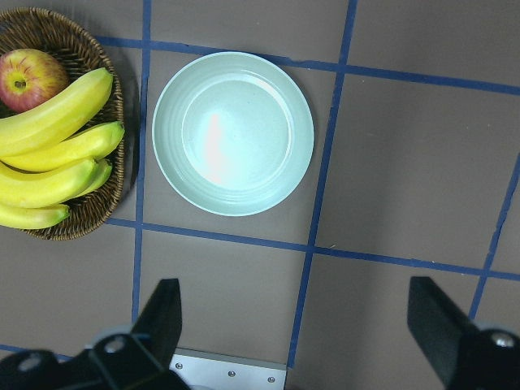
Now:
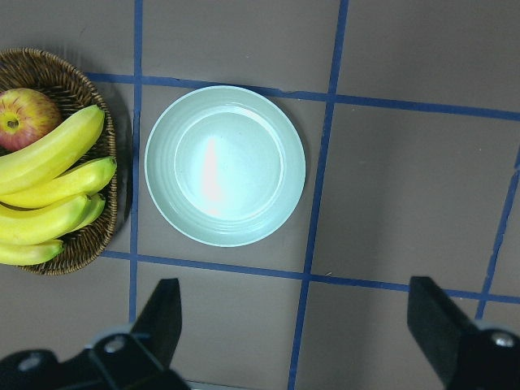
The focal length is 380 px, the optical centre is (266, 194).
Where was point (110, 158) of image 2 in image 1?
[118, 123]
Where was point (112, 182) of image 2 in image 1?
[119, 147]
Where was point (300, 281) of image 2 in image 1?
[303, 253]
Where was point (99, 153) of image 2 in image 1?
[106, 119]
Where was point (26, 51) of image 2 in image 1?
[33, 10]
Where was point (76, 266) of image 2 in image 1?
[82, 231]
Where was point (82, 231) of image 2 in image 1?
[88, 197]
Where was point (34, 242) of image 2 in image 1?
[40, 205]
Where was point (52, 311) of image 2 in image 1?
[56, 277]
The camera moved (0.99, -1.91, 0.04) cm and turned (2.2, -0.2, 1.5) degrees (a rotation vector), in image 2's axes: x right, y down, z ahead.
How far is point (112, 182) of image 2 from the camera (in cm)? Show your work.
Match in image 1: (119, 147)
Lens distortion: small
Corrected for the turn = (119, 147) rotated by (-2.2, 0.2, -1.5) degrees = (120, 166)
Disparity in y = 166 − 182 = -16 px
Pixels from centre = 166 − 194 = -28 px
Depth = (focal length × move down − pixels from centre × move ahead) / disparity = (380 × (-1.91) − (-28) × 0.04) / (-16) = (-725.8 − (-1.12)) / (-16) = -724.68 / (-16) = 45.3 cm
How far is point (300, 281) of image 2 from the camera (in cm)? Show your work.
Match in image 1: (303, 253)
Lens distortion: small
Corrected for the turn = (303, 253) rotated by (-2.2, 0.2, -1.5) degrees = (306, 267)
Disparity in y = 267 − 281 = -14 px
Pixels from centre = 267 − 194 = 73 px
Depth = (focal length × move down − pixels from centre × move ahead) / disparity = (380 × (-1.91) − 73 × 0.04) / (-14) = (-725.8 − 2.92) / (-14) = -728.72 / (-14) = 52.1 cm
